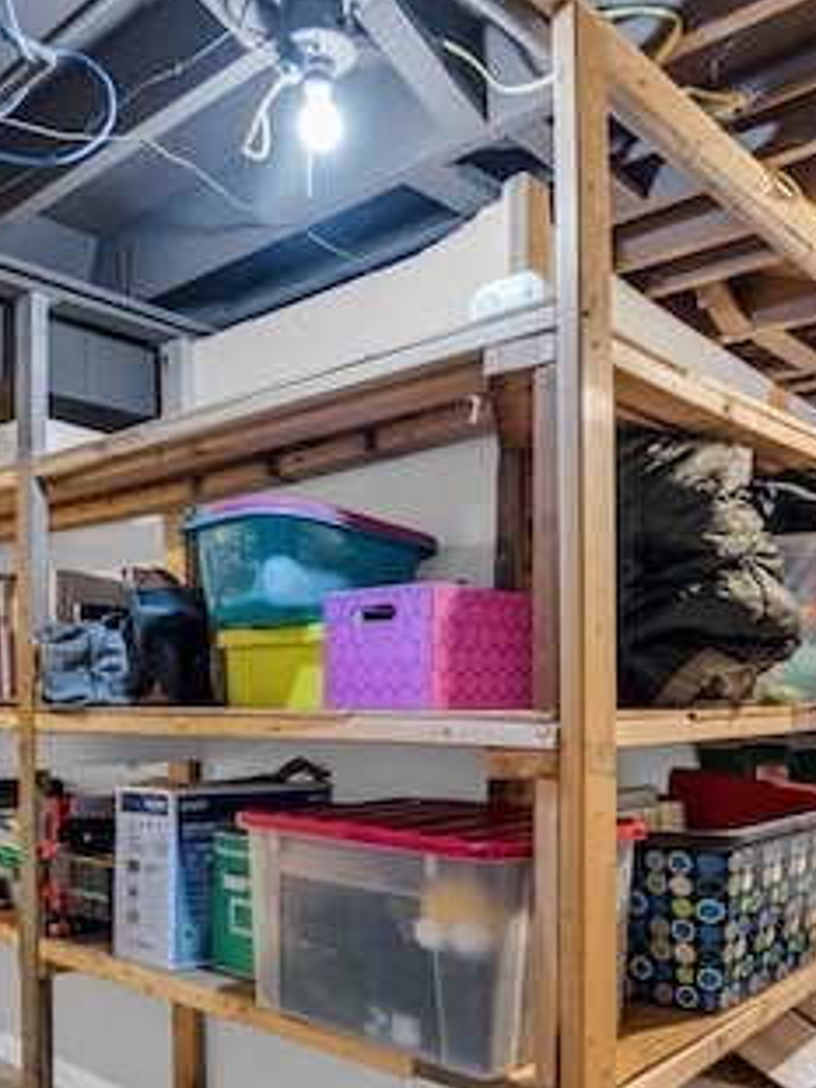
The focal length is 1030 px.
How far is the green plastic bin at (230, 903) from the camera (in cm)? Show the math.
Endpoints: (230, 825), (232, 977)
Actual size ≈ 28.4 cm
Size in the image = √((232 − 230)² + (977 − 825)²) = 152 px
Distance from the camera = focal length × actual size / size in the image = 1030 × 28.4 / 152 = 192.4 cm
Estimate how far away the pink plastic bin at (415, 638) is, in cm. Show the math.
Endpoints: (323, 649), (534, 649)
Actual size ≈ 32.2 cm
Size in the image = 534 − 323 = 211 px
Distance from the camera = focal length × actual size / size in the image = 1030 × 32.2 / 211 = 157.2 cm
